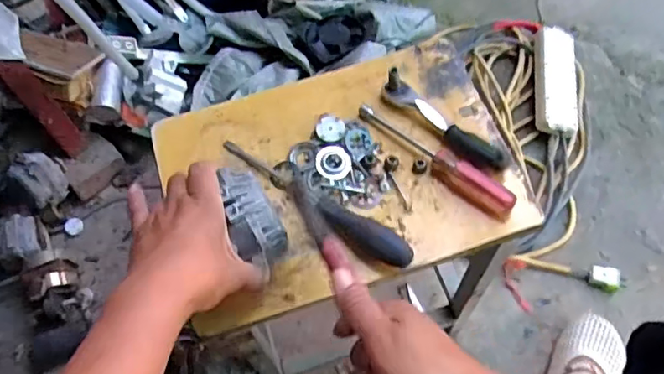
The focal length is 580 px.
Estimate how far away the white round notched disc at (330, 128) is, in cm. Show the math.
Opposite edges: (314, 129), (346, 129)
Actual size across the view ≈ 3.2 cm
Size in the image = 346 - 314 = 32 px
Depth = focal length · actual size / size in the image = 580 · 3.2 / 32 = 58.0 cm
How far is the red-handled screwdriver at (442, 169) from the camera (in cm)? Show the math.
Opposite edges: (359, 109), (511, 211)
Actual size across the view ≈ 17.7 cm
Size in the image = √((511 - 359)² + (211 - 109)²) = 183 px
Depth = focal length · actual size / size in the image = 580 · 17.7 / 183 = 56.1 cm
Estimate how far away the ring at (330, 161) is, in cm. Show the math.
Opposite edges: (315, 163), (351, 163)
Actual size across the view ≈ 3.6 cm
Size in the image = 351 - 315 = 36 px
Depth = focal length · actual size / size in the image = 580 · 3.6 / 36 = 58.0 cm
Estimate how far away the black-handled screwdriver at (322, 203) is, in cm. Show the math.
Opposite edges: (223, 145), (406, 266)
Actual size across the view ≈ 20.6 cm
Size in the image = √((406 - 223)² + (266 - 145)²) = 219 px
Depth = focal length · actual size / size in the image = 580 · 20.6 / 219 = 54.6 cm
